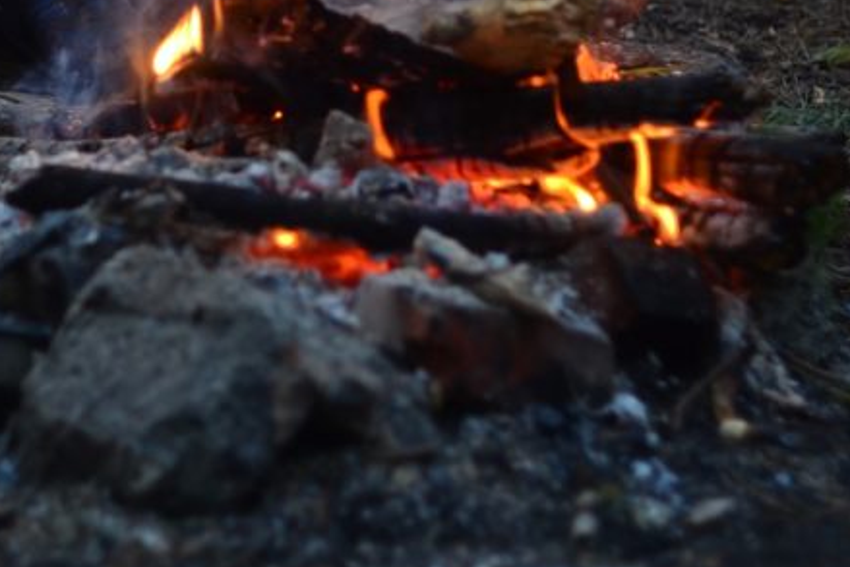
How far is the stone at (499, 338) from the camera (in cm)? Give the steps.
Opposite edges: (354, 309), (608, 387)
True span ≈ 35.0 cm
Apparent span = √((608 - 354)² + (387 - 309)²) = 266 px
Focal length ≈ 1720 px
Distance = focal length · true span / apparent span = 1720 · 35.0 / 266 = 226.3 cm
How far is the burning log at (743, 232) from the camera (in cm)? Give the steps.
Opposite edges: (682, 226), (806, 242)
True span ≈ 18.7 cm
Apparent span = √((806 - 682)² + (242 - 226)²) = 125 px
Distance = focal length · true span / apparent span = 1720 · 18.7 / 125 = 257.3 cm
